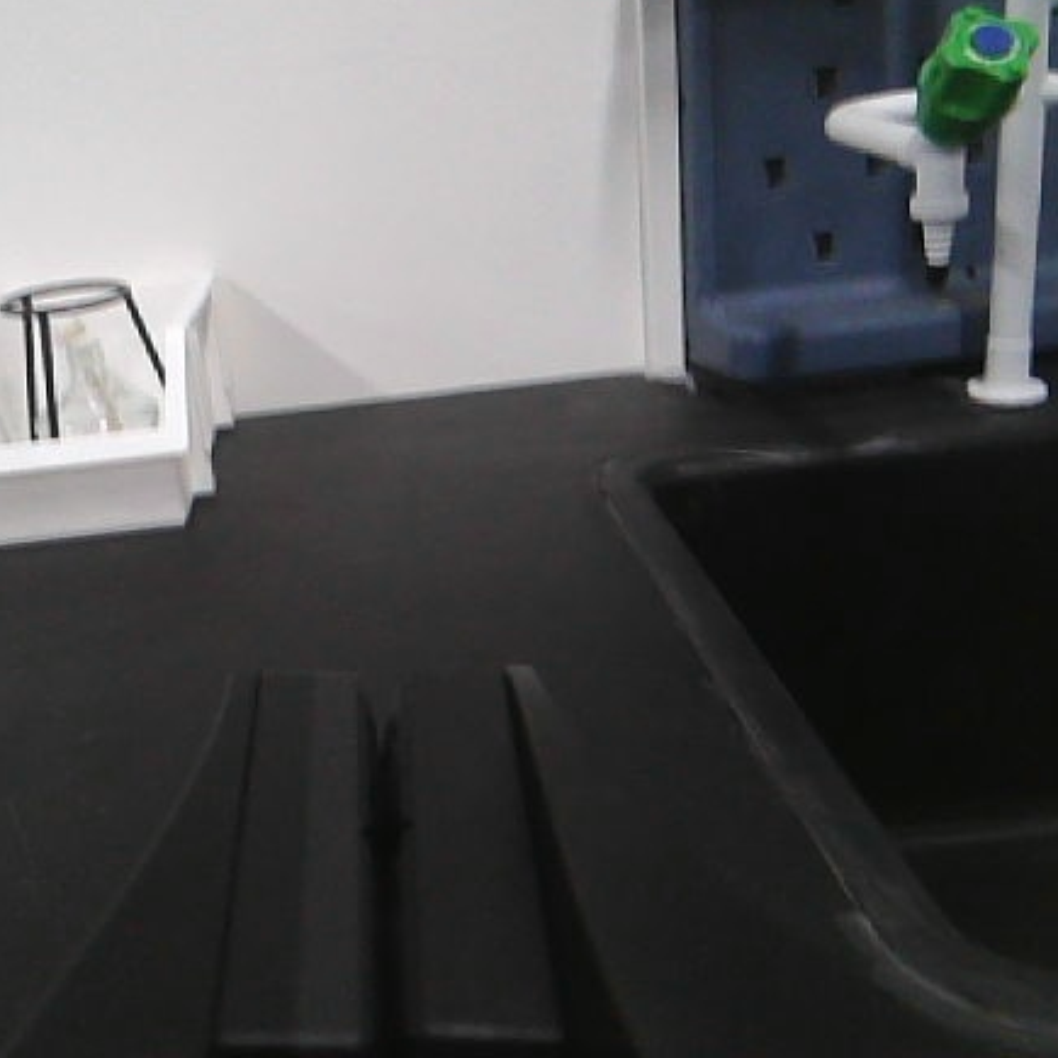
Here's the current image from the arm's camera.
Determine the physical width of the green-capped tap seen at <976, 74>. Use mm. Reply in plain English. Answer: The width across the green-capped tap seen at <976, 74> works out to 39 mm.
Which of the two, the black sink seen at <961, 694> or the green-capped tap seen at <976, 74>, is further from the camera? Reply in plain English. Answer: Depth comparison of the black sink seen at <961, 694> and the green-capped tap seen at <976, 74>: the farther is the black sink.
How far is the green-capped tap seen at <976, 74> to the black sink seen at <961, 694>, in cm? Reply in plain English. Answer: The Euclidean distance from the green-capped tap seen at <976, 74> to the black sink seen at <961, 694> measures 41.1 cm.
